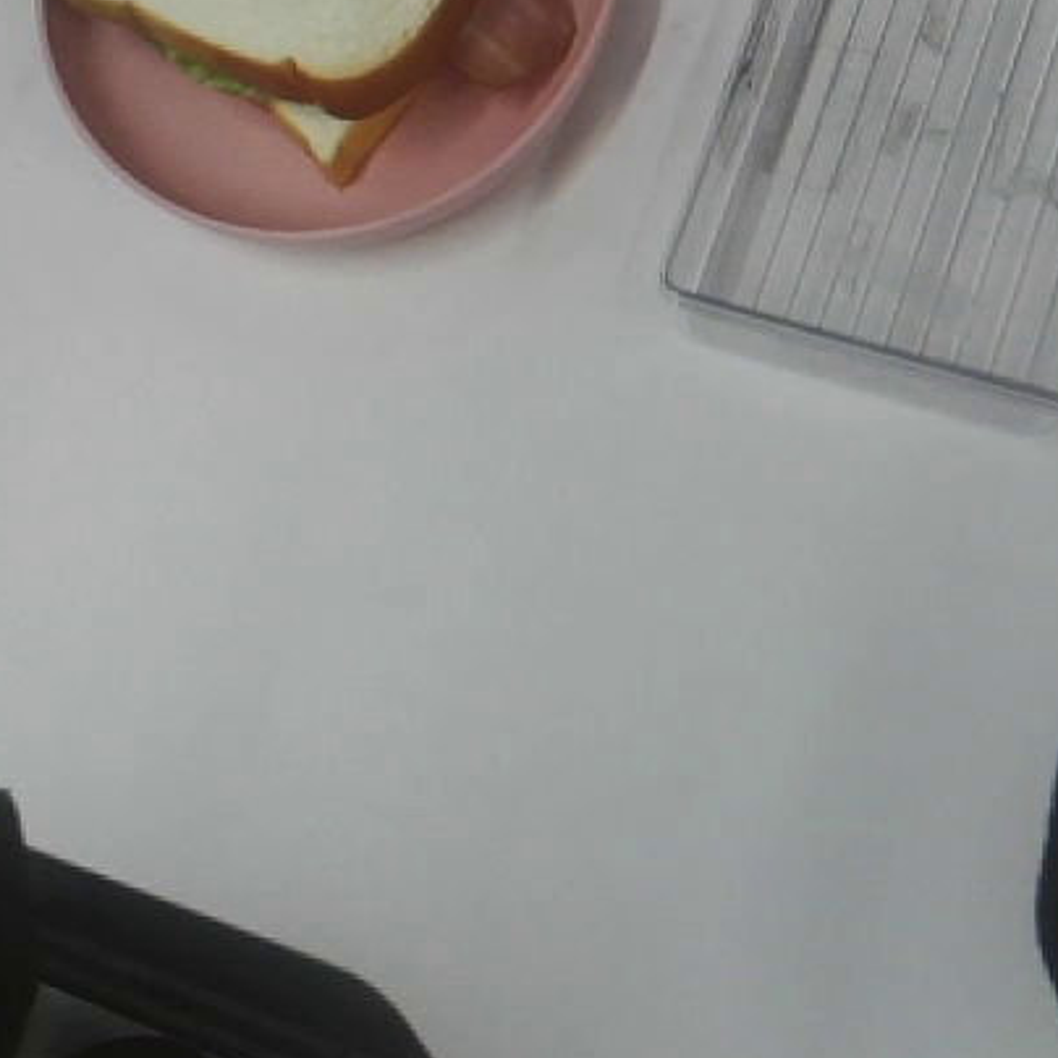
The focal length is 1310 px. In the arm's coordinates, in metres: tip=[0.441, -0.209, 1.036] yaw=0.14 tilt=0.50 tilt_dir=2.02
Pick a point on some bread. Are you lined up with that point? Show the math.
Bread: at (333, 22)
Going straight down, the gripper lands at: (637, 717)
Error right in the image ≈ -0.094 m
Error up in the image ≈ 0.217 m
Image right, in the arm's axes = (cos(yaw), sin(yaw)) = (cos(0.14), sin(0.14)) = (0.990, 0.140)
Image up, in the arm's axes = (-sin(yaw), cos(yaw)) = (-0.140, 0.990)
Move = error right × image right + error up × image up = -0.094 × (0.990, 0.140) + 0.217 × (-0.140, 0.990) = (-0.123, 0.202) m
Goal = tip + move = (0.441, -0.209) + (-0.123, 0.202) = (0.318, -0.007) m
Length of the move = √((-0.123)² + 0.202²) = 0.237 m
Lined up (within 0.02 m)? 0.237 ≥ 0.02, so no
